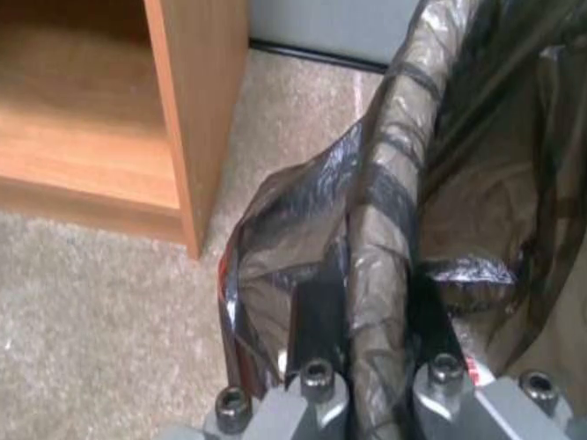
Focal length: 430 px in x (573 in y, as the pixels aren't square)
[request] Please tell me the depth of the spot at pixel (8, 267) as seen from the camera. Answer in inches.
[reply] 20.1 in.
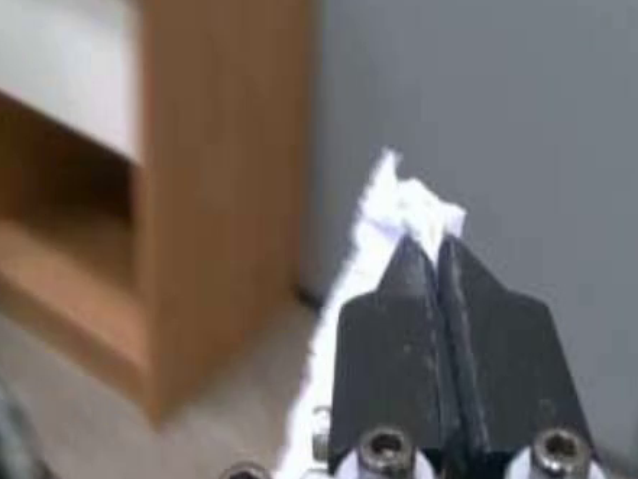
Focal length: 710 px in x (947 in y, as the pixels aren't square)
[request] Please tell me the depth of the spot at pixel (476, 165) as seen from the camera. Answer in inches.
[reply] 35.8 in.
